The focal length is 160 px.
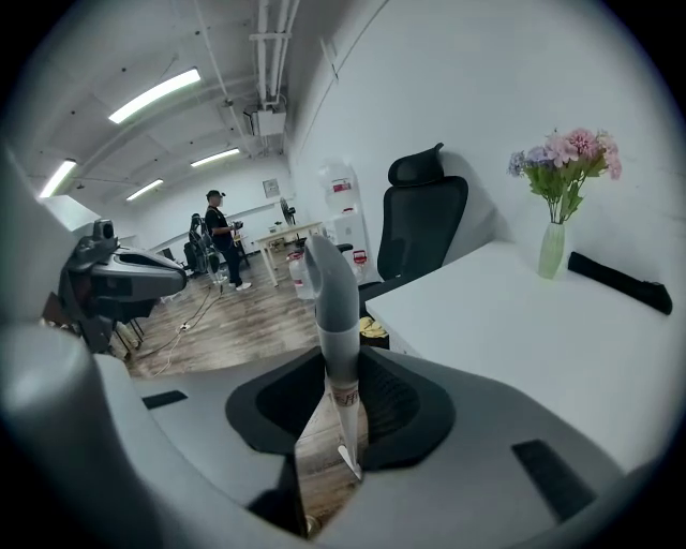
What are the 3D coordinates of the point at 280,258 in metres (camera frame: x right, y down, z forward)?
(-1.608, -0.328, 3.983)

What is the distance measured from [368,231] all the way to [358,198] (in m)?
0.307

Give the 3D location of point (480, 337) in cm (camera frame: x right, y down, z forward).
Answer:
(20.1, 9.6, 18.5)

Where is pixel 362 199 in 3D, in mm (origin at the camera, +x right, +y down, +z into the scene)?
(172, -627, 1340)

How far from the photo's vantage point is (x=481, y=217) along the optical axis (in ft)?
1.681

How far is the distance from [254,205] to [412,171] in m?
5.190

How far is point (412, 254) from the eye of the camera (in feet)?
2.369

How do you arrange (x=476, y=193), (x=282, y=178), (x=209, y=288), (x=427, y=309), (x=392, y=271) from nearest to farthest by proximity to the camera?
(x=427, y=309) → (x=476, y=193) → (x=392, y=271) → (x=209, y=288) → (x=282, y=178)

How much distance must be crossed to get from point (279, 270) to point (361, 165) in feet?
8.577

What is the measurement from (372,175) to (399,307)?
3.692 feet

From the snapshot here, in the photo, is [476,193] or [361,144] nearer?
[476,193]

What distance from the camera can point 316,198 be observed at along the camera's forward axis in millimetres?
2697

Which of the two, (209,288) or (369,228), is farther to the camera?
(209,288)

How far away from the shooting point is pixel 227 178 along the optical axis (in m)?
3.886

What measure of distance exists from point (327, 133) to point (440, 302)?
2014mm

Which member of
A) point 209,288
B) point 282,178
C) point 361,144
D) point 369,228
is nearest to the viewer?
point 361,144

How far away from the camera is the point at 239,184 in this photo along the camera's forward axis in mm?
4105

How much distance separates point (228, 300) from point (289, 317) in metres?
1.465

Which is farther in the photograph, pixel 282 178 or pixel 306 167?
pixel 282 178

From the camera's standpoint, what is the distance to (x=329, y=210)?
1.464m

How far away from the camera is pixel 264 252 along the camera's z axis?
88.58 inches

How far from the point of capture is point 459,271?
355 mm

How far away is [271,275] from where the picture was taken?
245.2cm
